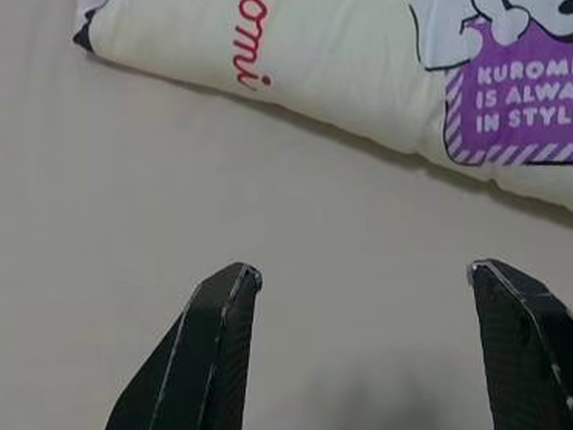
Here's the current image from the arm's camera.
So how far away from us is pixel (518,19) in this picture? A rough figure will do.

About 36 centimetres.

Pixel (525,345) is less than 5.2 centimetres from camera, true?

No.

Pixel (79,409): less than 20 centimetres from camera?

No.

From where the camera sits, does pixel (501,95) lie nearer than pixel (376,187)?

Yes.

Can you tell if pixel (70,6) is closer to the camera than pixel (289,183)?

No.

